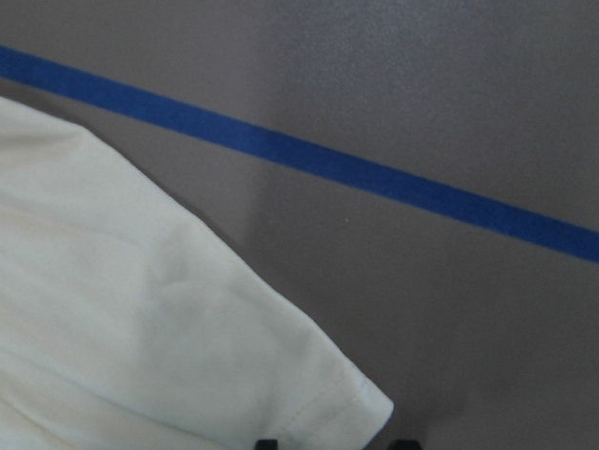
What depth would a depth sensor at the camera report for the spot at (269, 348)?
(a) 15.0 centimeters
(b) 3.2 centimeters
(c) 7.0 centimeters
(d) 1.5 centimeters
(a) 15.0 centimeters
Is the spot at (228, 44) nearer than 7 centimeters to the camera or not?
(a) Yes
(b) No
(b) No
Does the spot at (235, 212) fall at a range of less than 20 centimeters from the camera?
(a) Yes
(b) No
(a) Yes
the depth at the spot at (152, 68)?
(a) 14.8 centimeters
(b) 30.3 centimeters
(c) 3.6 centimeters
(d) 7.3 centimeters
(a) 14.8 centimeters
Say the depth of the spot at (121, 333).
(a) 15.0 centimeters
(b) 9.4 centimeters
(a) 15.0 centimeters
Please tell me the depth of the spot at (134, 79) as seen from the camera.
(a) 5.5 centimeters
(b) 14.9 centimeters
(c) 9.1 centimeters
(b) 14.9 centimeters
Is the spot at (302, 414) out past 10 centimeters from the camera?
(a) Yes
(b) No
(a) Yes
